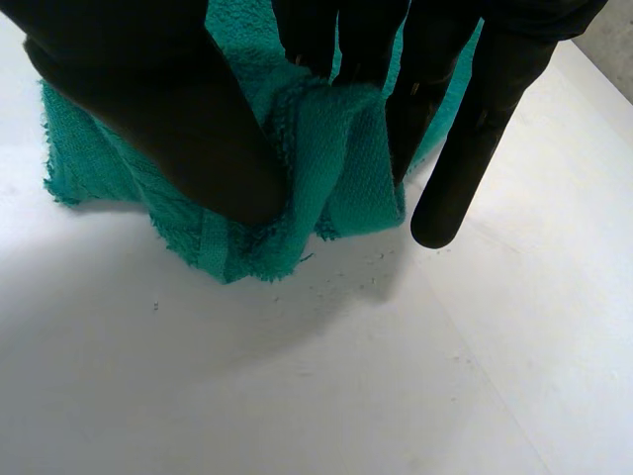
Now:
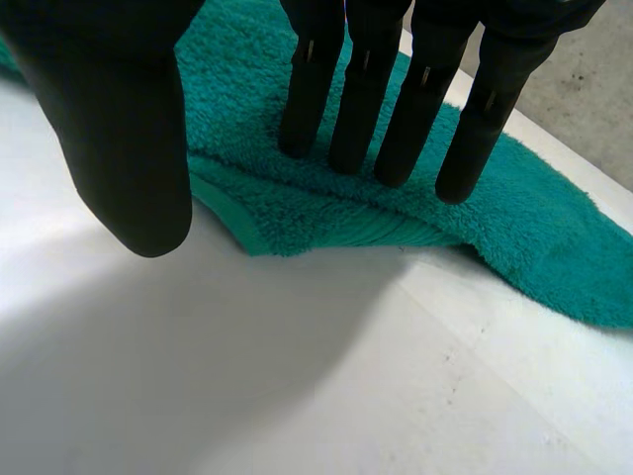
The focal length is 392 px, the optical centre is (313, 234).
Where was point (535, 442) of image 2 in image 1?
[440, 351]
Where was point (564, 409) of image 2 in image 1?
[490, 340]
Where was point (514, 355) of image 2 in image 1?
[458, 280]
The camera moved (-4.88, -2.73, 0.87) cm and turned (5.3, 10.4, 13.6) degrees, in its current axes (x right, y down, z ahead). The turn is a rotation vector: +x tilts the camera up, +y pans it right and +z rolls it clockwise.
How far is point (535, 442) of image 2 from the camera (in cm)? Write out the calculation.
Match in image 1: (440, 351)
Lens distortion: small
Corrected for the turn = (440, 351) rotated by (-5.3, -10.4, -13.6) degrees = (395, 360)
Disparity in x = 395 - 535 = -140 px
Pixels from centre = 395 - 313 = 82 px
Depth = (focal length * move right - pixels from centre * move ahead) / disparity = (392 * (-4.88) - 82 * 0.87) / (-140) = (-1912.96 - 71.34) / (-140) = -1984.3 / (-140) = 14.2 cm
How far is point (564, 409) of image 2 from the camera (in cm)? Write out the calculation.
Match in image 1: (490, 340)
Lens distortion: small
Corrected for the turn = (490, 340) rotated by (-5.3, -10.4, -13.6) degrees = (436, 336)
Disparity in x = 436 - 564 = -128 px
Pixels from centre = 436 - 313 = 123 px
Depth = (focal length * move right - pixels from centre * move ahead) / disparity = (392 * (-4.88) - 123 * 0.87) / (-128) = (-1912.96 - 107.01) / (-128) = -2019.97 / (-128) = 15.8 cm
